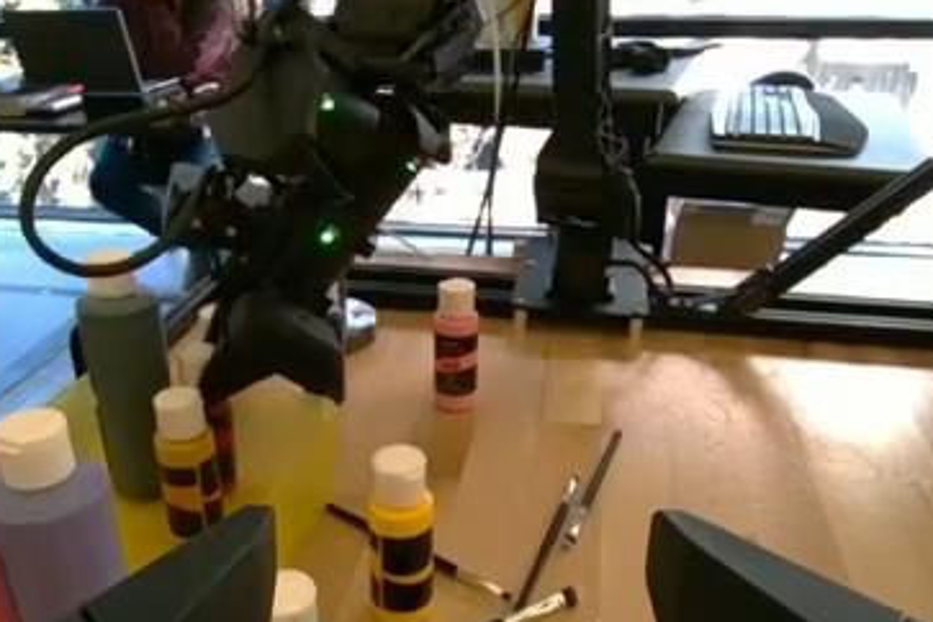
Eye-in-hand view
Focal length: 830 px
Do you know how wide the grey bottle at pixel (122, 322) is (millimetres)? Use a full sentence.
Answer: The grey bottle at pixel (122, 322) is approximately 47 millimetres in width.
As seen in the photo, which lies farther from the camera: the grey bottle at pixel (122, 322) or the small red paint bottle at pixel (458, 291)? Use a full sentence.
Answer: From the camera's viewpoint, the farther of the grey bottle at pixel (122, 322) and the small red paint bottle at pixel (458, 291) is the small red paint bottle.
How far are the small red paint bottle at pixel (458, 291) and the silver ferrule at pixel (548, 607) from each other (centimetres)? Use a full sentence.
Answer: Between the small red paint bottle at pixel (458, 291) and the silver ferrule at pixel (548, 607), the distance is 25.3 centimetres.
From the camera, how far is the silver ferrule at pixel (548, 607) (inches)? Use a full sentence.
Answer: From the viewpoint of this photo, the silver ferrule at pixel (548, 607) is 18.0 inches away.
